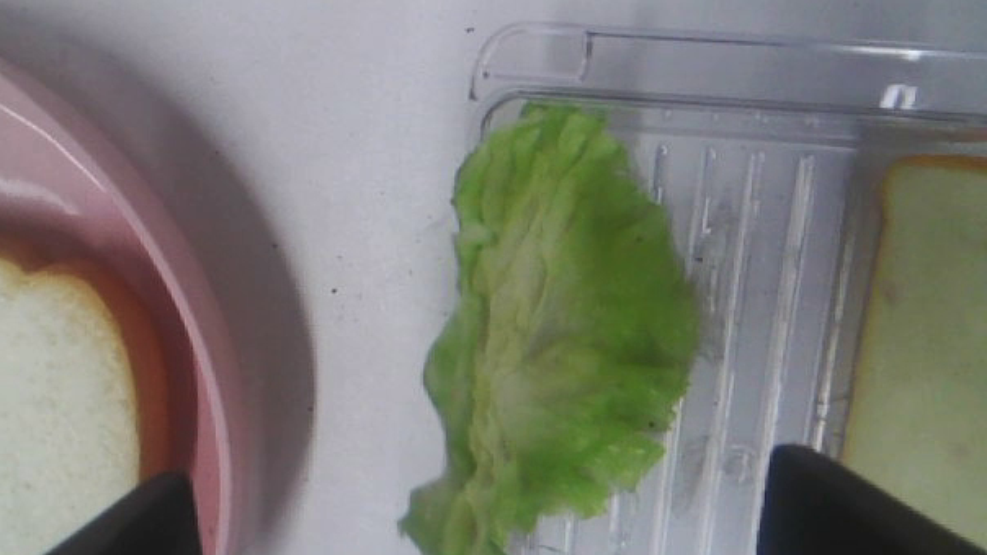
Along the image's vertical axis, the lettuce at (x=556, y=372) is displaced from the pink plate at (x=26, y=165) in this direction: down.
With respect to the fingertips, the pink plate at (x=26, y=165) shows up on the left side of the frame.
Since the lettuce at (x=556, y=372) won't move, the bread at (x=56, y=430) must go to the right in the image to meet it.
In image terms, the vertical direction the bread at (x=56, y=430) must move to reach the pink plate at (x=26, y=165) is up.
